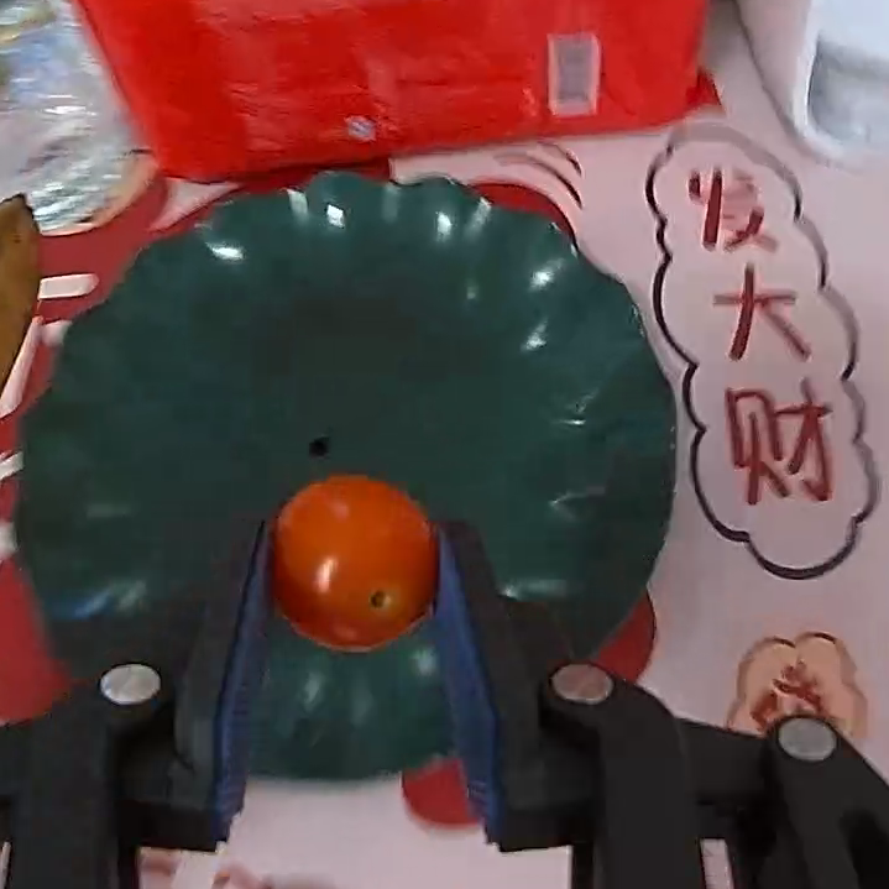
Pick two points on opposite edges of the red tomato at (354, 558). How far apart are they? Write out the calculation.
True span ≈ 2.8 cm
Edges: (354, 475), (354, 649)
Span in pixels = 649 − 475 = 174 px
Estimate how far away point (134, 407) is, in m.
0.292
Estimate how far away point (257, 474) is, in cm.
27.1
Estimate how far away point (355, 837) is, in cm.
19.9
